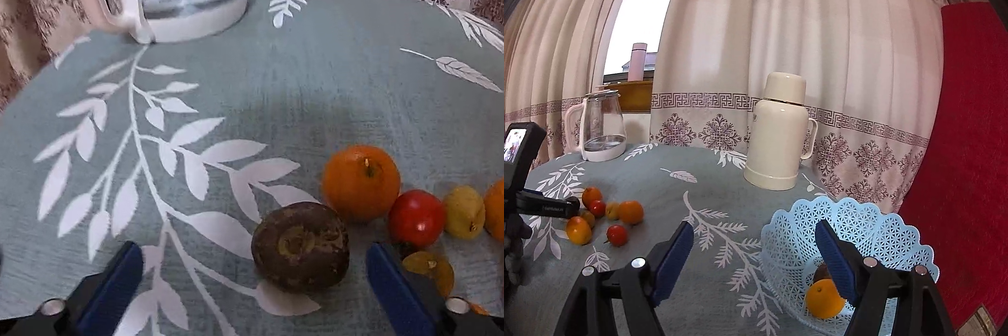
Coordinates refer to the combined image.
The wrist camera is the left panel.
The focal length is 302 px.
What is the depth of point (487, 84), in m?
0.219
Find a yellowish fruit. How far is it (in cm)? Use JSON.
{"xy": [464, 212], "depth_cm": 12.4}
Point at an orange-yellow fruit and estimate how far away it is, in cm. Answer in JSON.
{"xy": [432, 268], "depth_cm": 10.5}
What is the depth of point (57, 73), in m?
0.259
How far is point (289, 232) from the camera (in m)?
0.123
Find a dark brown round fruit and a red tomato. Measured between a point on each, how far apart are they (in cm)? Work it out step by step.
Dark brown round fruit: pixel (300, 248), depth ≈ 11.8 cm
Red tomato: pixel (417, 218), depth ≈ 12.3 cm
Offset in the image plane ≈ 5.7 cm
Depth offset = 12.3 − 11.8 = 0.5 cm
Straight-line distance = √(offset in the image plane² + depth offset²) = √(5.7² + 0.5²) = 5.7 cm
